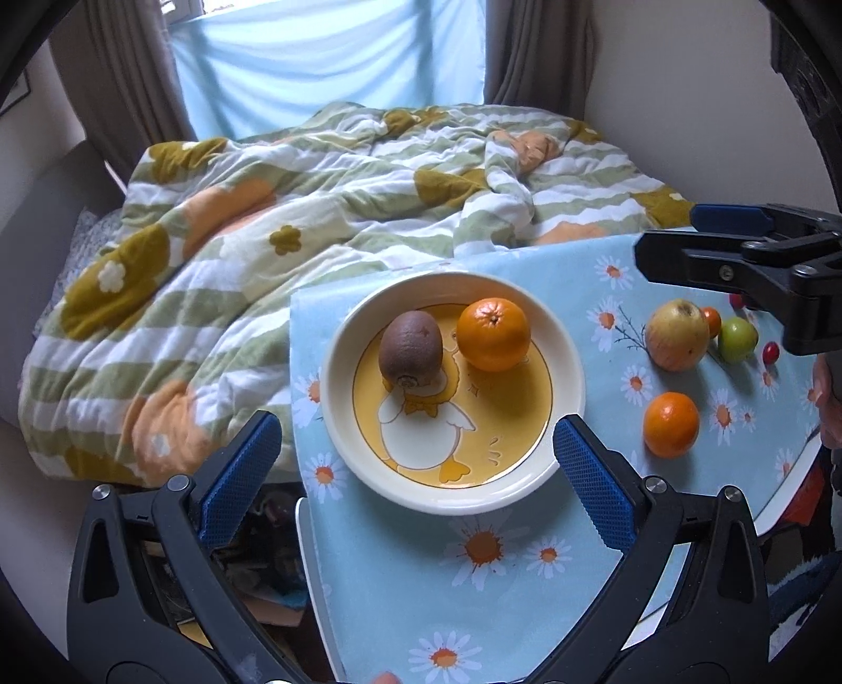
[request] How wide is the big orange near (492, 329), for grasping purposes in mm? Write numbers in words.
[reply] Fifty-seven millimetres
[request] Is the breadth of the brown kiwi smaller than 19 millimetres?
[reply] No
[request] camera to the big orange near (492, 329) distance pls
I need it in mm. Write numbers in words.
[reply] Two hundred twenty-nine millimetres
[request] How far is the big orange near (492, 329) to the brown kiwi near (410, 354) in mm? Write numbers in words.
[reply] Sixty-two millimetres
